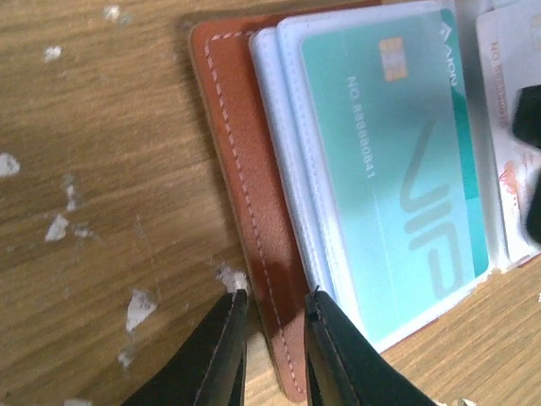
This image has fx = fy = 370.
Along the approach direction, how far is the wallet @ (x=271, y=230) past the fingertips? Estimated 0.3 inches.
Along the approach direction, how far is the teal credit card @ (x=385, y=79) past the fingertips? Estimated 1.1 inches.
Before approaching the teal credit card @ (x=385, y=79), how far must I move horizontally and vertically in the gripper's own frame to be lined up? It's 1.2 inches to the right and 2.1 inches up.
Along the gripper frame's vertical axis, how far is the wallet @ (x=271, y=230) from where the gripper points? The up/down offset of the wallet @ (x=271, y=230) from the tool axis, in the gripper's frame, is 0.8 inches up.
